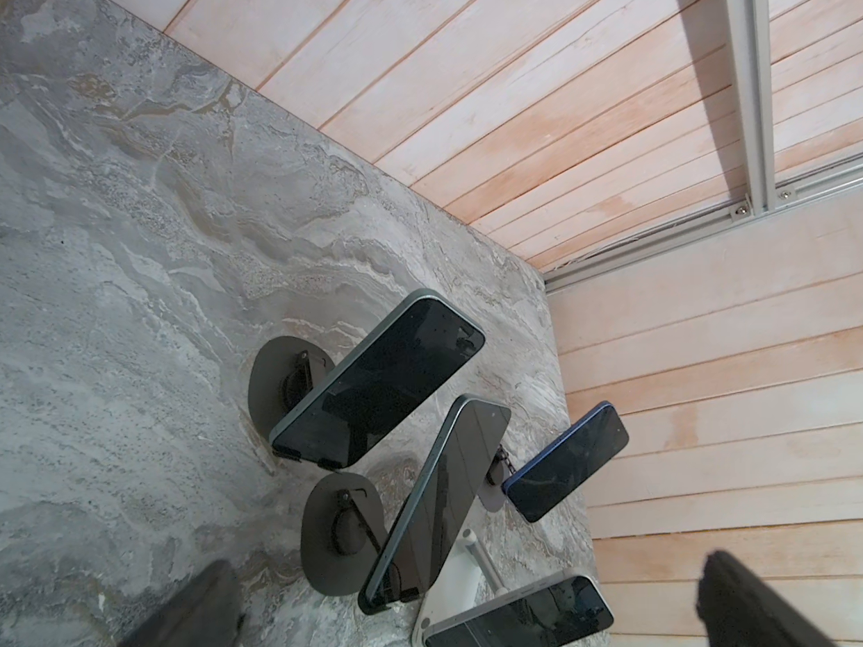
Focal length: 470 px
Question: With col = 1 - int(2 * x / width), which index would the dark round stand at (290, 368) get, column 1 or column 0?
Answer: column 1

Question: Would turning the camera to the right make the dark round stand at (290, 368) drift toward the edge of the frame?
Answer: yes

